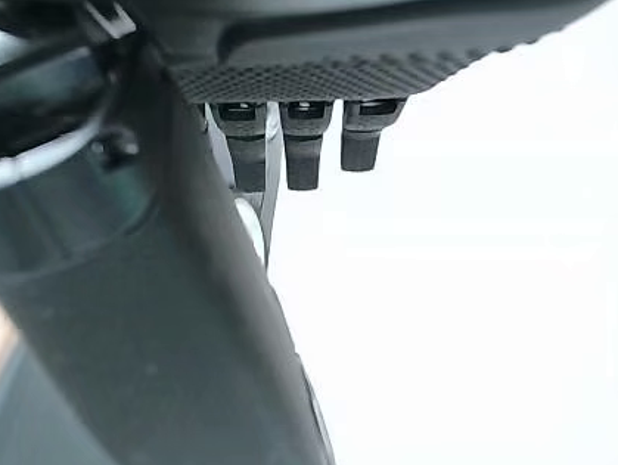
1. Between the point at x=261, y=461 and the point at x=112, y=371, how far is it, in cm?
Roughly 3.6 centimetres in a straight line.
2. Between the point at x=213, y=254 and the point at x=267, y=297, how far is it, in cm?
Roughly 1.6 centimetres in a straight line.
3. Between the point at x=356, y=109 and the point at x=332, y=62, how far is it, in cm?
Roughly 6.6 centimetres in a straight line.
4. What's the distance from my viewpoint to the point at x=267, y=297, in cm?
It's 7.6 centimetres away.
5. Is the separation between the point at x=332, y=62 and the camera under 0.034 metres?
no
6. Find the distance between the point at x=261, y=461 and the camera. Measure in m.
I'd estimate 0.083 metres.
